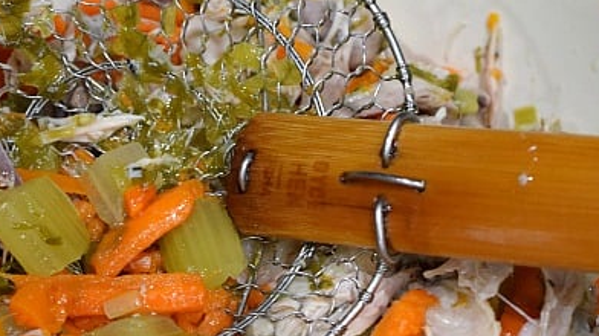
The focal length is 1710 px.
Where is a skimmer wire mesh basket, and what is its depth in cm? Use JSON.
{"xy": [119, 77], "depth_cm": 43.7}
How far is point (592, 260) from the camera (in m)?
0.345
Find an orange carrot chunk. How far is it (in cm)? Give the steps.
Location: (104, 297)
Edges: (9, 303), (208, 290)
Size in pixels = sqrt((208 - 9)**2 + (303 - 290)**2) = 199 px
Physical size ~ 4.6 cm
Distance from the camera = focal length * physical size / size in pixels = 1710 * 4.6 / 199 = 39.5 cm
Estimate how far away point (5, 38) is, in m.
0.423
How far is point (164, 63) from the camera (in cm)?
42.8
